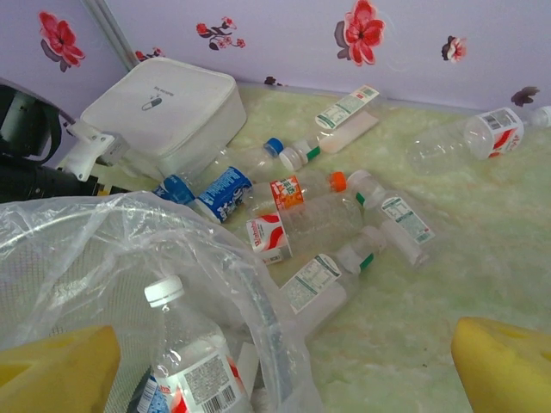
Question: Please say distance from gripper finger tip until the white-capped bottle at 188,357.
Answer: About 21.6 centimetres.

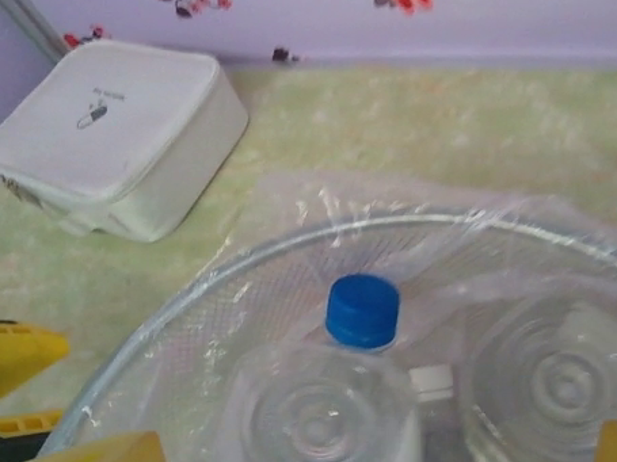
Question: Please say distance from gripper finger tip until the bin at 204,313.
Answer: About 13.3 centimetres.

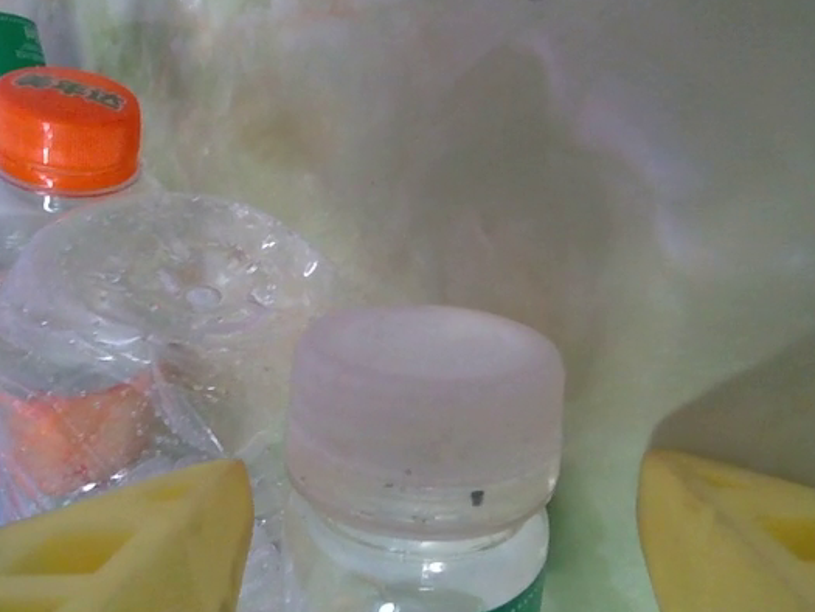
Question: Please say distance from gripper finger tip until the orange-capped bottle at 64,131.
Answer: About 10.7 centimetres.

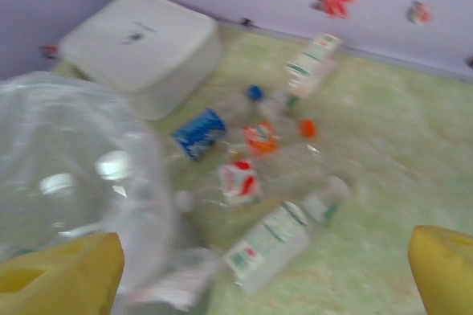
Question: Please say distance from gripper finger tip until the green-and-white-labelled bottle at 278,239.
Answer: About 31.7 centimetres.

